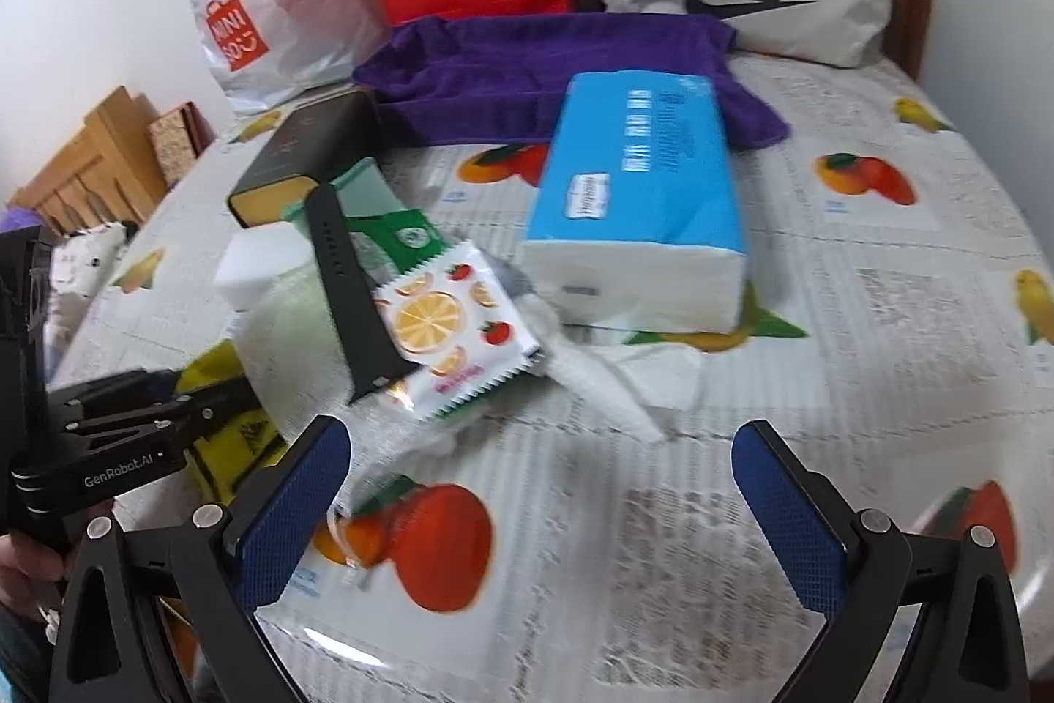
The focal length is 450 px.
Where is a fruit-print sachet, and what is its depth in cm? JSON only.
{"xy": [451, 329], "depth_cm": 17.4}
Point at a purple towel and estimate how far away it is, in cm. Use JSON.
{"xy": [555, 65], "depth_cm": 39.9}
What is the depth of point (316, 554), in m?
0.152
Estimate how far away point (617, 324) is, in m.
0.203
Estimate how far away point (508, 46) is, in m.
0.439
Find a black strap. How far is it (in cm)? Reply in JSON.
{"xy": [348, 277], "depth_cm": 18.5}
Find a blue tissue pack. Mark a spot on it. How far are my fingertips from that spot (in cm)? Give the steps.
Where the fingertips would meet: at (545, 415), depth ≈ 12.9 cm
Blue tissue pack: at (635, 190), depth ≈ 17.7 cm
Forward = object depth − fingertip depth = 17.7 − 12.9 = 4.8 cm
Right of the fingertips ≈ 3.7 cm
Down from the fingertips ≈ -7.8 cm
Total distance = √(forward² + right² + down²) = √(4.8² + 3.7² + (-7.8)²) = 9.9 cm
